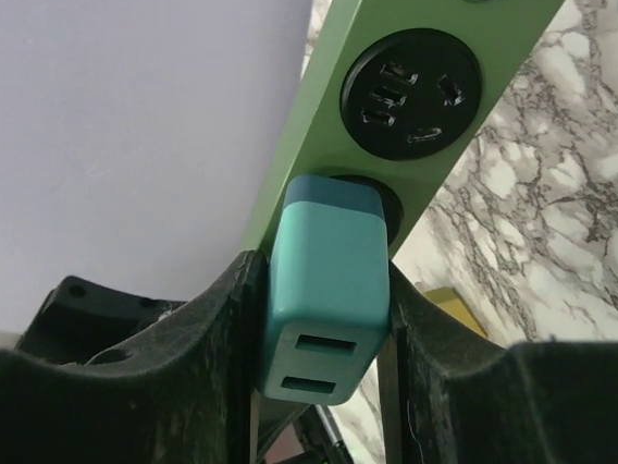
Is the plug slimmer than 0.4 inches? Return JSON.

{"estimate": false}

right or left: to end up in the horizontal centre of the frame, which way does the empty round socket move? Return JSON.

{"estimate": "left"}

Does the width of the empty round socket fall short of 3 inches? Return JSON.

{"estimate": true}

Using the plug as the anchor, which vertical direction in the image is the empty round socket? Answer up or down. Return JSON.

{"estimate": "up"}

